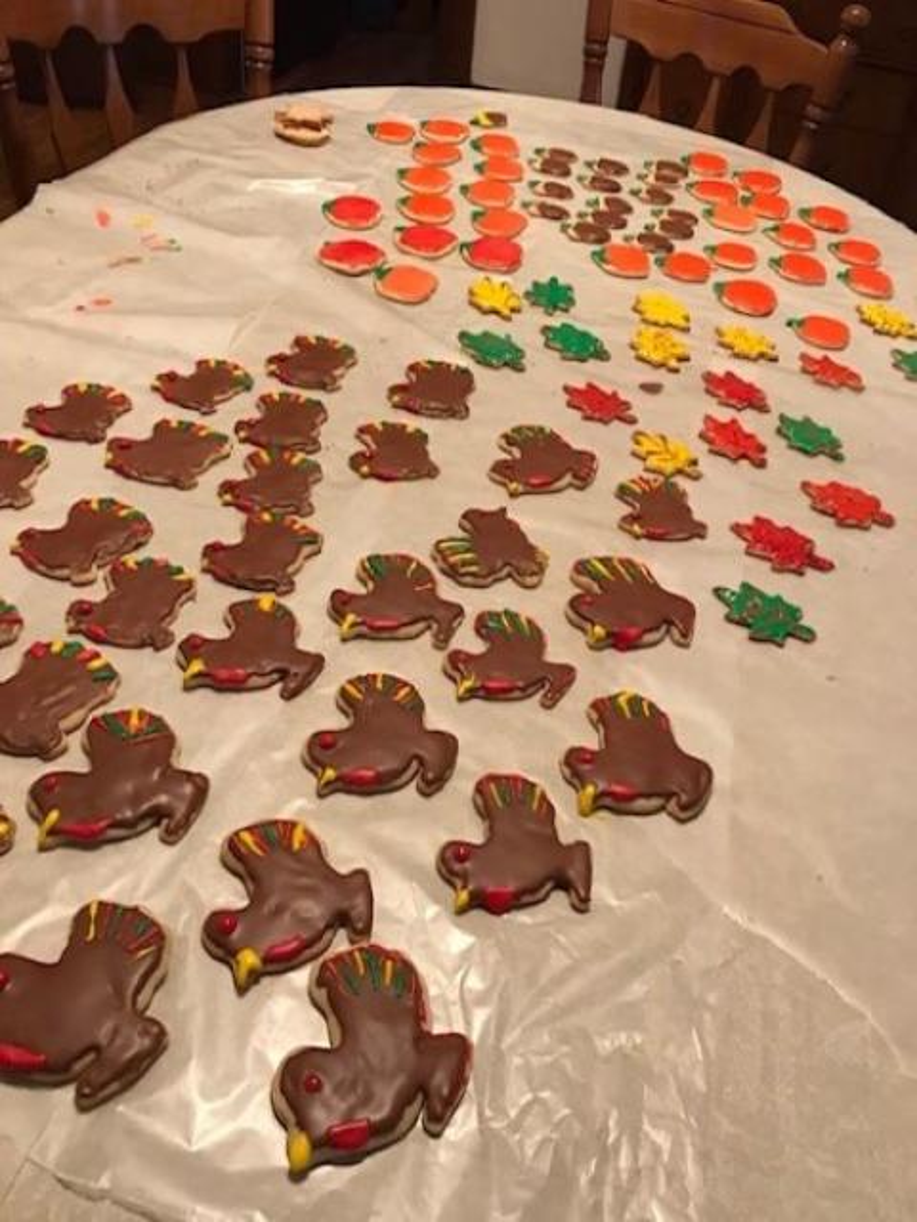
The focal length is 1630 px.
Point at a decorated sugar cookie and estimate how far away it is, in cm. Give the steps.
Position in the image: (119, 787)
Opposite edges: (35, 820), (197, 772)
Size in the image = sqrt((197 - 35)**2 + (820 - 772)**2) = 169 px
Real size ~ 7.4 cm
Distance = focal length * real size / size in the image = 1630 * 7.4 / 169 = 71.4 cm
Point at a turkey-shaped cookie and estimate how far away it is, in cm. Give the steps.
Position in the image: (367, 1064)
Opposite edges: (297, 1179), (411, 963)
Size in the image = sqrt((411 - 297)**2 + (1179 - 963)**2) = 244 px
Real size ~ 9.5 cm
Distance = focal length * real size / size in the image = 1630 * 9.5 / 244 = 63.5 cm
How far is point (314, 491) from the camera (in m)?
0.901
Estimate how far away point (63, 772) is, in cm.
71.5
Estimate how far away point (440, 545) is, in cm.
86.9
